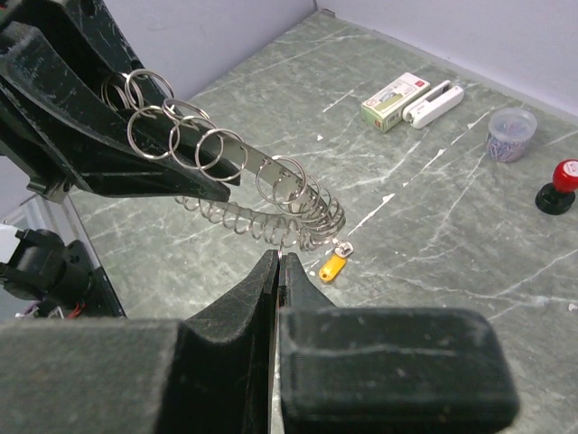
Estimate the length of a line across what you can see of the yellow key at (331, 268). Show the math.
True size ≈ 4.3 cm
Opposite edges: (322, 280), (340, 257)
Size in pixels = √((340 - 322)² + (280 - 257)²) = 29 px
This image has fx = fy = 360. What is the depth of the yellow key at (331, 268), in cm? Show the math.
Depth = focal length × true size / size in pixels = 360 × 4.3 / 29 = 53.4 cm
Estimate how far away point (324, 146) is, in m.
0.630
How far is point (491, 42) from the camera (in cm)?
59.3
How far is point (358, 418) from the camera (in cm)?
2.9
